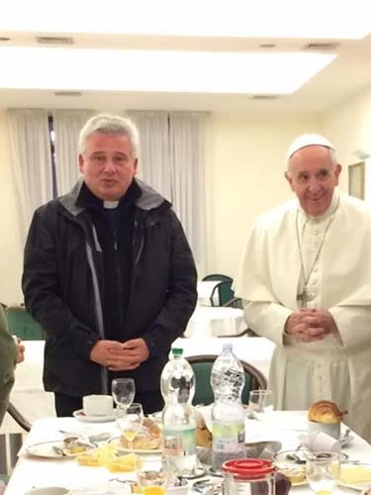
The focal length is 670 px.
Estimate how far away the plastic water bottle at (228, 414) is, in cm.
186.0
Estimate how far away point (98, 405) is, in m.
2.318
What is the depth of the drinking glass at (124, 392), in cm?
221.9
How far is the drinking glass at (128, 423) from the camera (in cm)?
215.2
